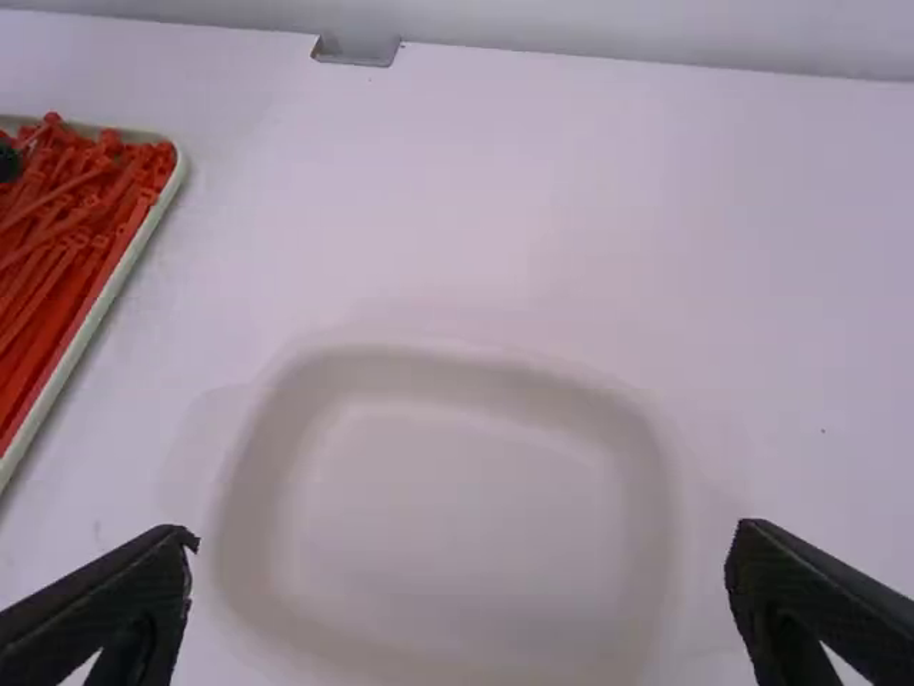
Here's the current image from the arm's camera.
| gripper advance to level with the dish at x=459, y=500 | 0.134 m. |
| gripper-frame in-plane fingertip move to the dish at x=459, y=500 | Left 0.001 m, then down 0.104 m. |
